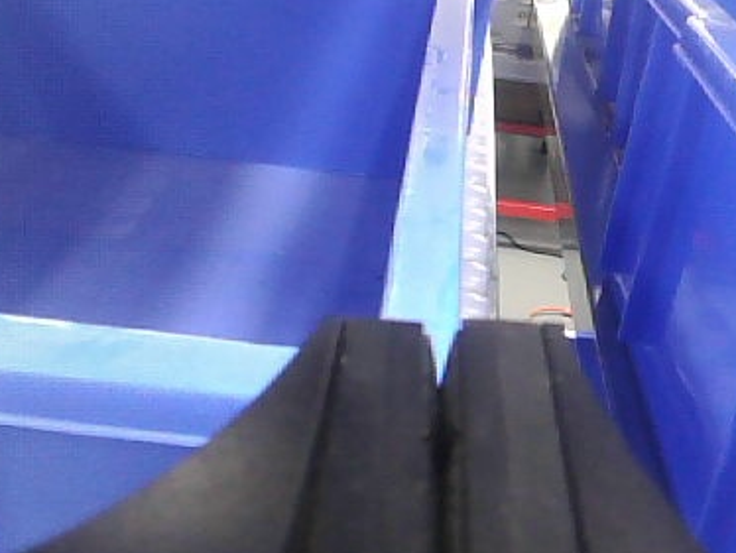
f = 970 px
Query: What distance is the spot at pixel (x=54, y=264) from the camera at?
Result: 20.4 inches.
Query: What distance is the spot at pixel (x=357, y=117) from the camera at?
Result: 24.0 inches.
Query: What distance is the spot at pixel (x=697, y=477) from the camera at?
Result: 14.8 inches.
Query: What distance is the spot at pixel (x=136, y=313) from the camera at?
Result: 20.2 inches.
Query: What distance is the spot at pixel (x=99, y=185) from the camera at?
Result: 23.0 inches.
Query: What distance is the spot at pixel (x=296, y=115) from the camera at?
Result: 24.0 inches.
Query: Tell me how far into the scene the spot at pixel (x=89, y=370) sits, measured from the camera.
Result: 7.1 inches.
